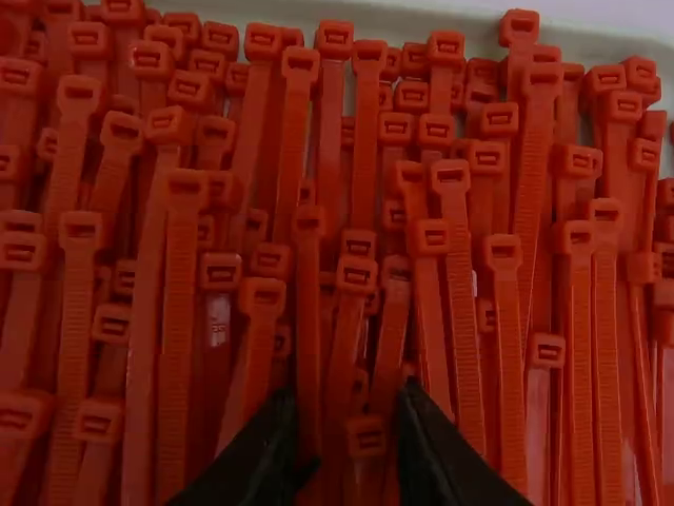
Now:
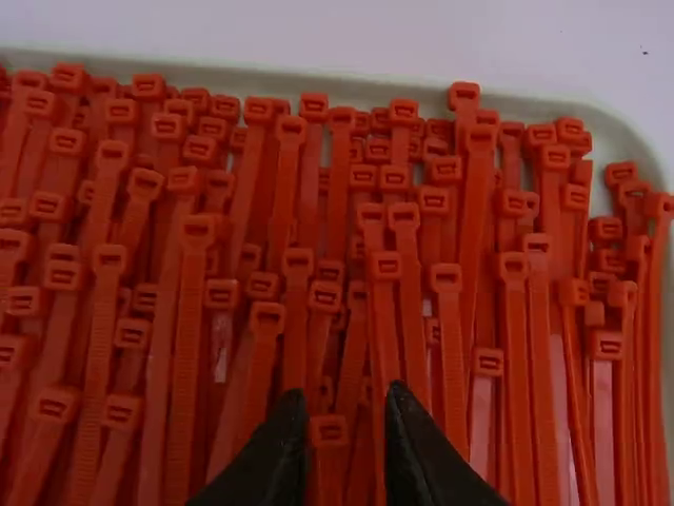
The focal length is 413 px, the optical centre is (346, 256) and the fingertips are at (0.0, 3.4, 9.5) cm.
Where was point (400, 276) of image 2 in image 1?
[448, 250]
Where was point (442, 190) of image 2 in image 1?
[496, 144]
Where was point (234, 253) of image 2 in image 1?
[236, 221]
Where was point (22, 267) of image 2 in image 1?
out of view
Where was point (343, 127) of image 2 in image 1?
[372, 65]
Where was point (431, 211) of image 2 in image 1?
[482, 170]
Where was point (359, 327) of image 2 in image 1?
[397, 311]
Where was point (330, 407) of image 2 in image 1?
[365, 407]
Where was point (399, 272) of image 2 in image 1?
[447, 245]
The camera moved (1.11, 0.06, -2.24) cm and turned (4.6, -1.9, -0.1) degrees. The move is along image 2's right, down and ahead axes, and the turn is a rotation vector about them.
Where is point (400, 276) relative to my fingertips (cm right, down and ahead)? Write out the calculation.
Same point in image 1: (448, 250)
Lens distortion: small
Without the rotation = (448, 250) rotated by (-4.6, 1.9, 0.1) degrees = (463, 283)
Disparity in x = 463 - 400 = 63 px
Pixels from centre = 463 - 346 = 117 px
Depth = (focal length * move right - pixels from centre * move ahead) / disparity = (413 * 1.11 - 117 * (-2.24)) / 63 = (458.43 - (-262.08)) / 63 = 720.51 / 63 = 11.4 cm
Right of the camera = (x - centre x) * depth / focal length = (400 - 346) * 11.4 / 413 = 1.5 cm
Down from the camera = (y - centre y) * depth / focal length = (276 - 256) * 11.4 / 413 = 0.6 cm
From the fingertips = (right, down, depth) - fingertips = (1.5, 0.6, 11.4) - (0.0, 3.4, 9.5) = (1.5, -2.8, 1.9) cm
If I closed now, would that point be between the fingertips? no
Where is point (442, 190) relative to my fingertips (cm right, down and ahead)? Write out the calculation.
Same point in image 1: (496, 144)
Lens distortion: small
Without the rotation = (496, 144) rotated by (-4.6, 1.9, 0.1) degrees = (509, 178)
Disparity in x = 509 - 442 = 67 px
Pixels from centre = 509 - 346 = 163 px
Depth = (focal length * move right - pixels from centre * move ahead) / disparity = (413 * 1.11 - 163 * (-2.24)) / 67 = (458.43 - (-365.12)) / 67 = 823.55 / 67 = 12.3 cm
Right of the camera = (x - centre x) * depth / focal length = (442 - 346) * 12.3 / 413 = 2.9 cm
Down from the camera = (y - centre y) * depth / focal length = (190 - 256) * 12.3 / 413 = -2.0 cm
From the fingertips = (right, down, depth) - fingertips = (2.9, -2.0, 12.3) - (0.0, 3.4, 9.5) = (2.9, -5.4, 2.8) cm
If I closed now, would that point be between the fingertips? no
